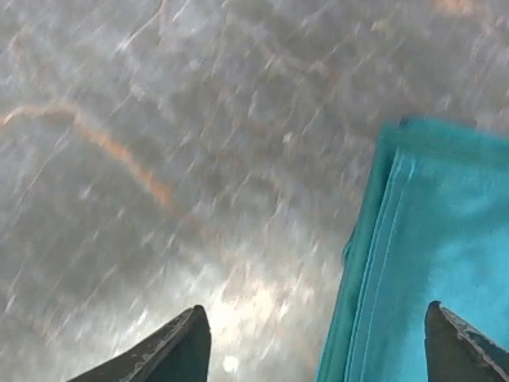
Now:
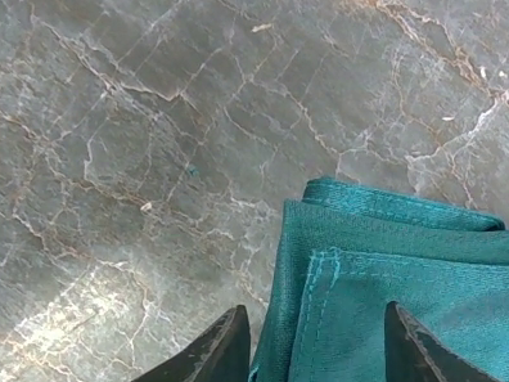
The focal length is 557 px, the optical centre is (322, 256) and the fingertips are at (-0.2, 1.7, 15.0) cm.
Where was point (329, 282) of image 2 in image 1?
[406, 177]
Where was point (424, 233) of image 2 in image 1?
[479, 151]
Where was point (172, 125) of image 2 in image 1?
[310, 86]
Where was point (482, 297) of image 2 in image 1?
out of view
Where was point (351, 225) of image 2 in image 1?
[426, 142]
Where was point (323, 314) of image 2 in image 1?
[401, 199]
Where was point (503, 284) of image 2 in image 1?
out of view
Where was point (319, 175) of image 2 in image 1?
[408, 115]
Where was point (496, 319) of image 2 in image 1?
out of view
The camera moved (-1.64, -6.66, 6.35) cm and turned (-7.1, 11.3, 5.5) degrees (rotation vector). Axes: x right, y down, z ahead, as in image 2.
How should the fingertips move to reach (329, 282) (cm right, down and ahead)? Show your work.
Same point in image 1: (406, 177)
Lens distortion: small
Without the rotation = (406, 177) rotated by (7.1, -11.3, -5.5) degrees = (285, 103)
Shift in y = 103 - 282 = -179 px
Pixels from centre = 103 - 256 = -153 px
Depth = (focal length * move down - pixels from centre * move ahead) / shift = (557 * (-6.66) - (-153) * 6.35) / (-179) = (-3709.62 - (-971.55)) / (-179) = -2738.07 / (-179) = 15.3 cm
Right of the camera = (x - centre x) * depth / focal length = (329 - 322) * 15.3 / 557 = 0.2 cm
Down from the camera = (y - centre y) * depth / focal length = (282 - 256) * 15.3 / 557 = 0.7 cm
Offset = (right, down, depth) - fingertips = (0.2, 0.7, 15.3) - (-0.2, 1.7, 15.0) = (0.4, -1.0, 0.3) cm
Would the fingertips close on that exact spot? maybe
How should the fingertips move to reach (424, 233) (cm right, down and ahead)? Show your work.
Same point in image 1: (479, 151)
Lens distortion: small
Without the rotation = (479, 151) rotated by (7.1, -11.3, -5.5) degrees = (355, 73)
Shift in y = 73 - 233 = -160 px
Pixels from centre = 73 - 256 = -183 px
Depth = (focal length * move down - pixels from centre * move ahead) / shift = (557 * (-6.66) - (-183) * 6.35) / (-160) = (-3709.62 - (-1162.05)) / (-160) = -2547.57 / (-160) = 15.9 cm
Right of the camera = (x - centre x) * depth / focal length = (424 - 322) * 15.9 / 557 = 2.9 cm
Down from the camera = (y - centre y) * depth / focal length = (233 - 256) * 15.9 / 557 = -0.7 cm
Offset = (right, down, depth) - fingertips = (2.9, -0.7, 15.9) - (-0.2, 1.7, 15.0) = (3.1, -2.4, 0.9) cm
Would the fingertips close on that exact spot? no
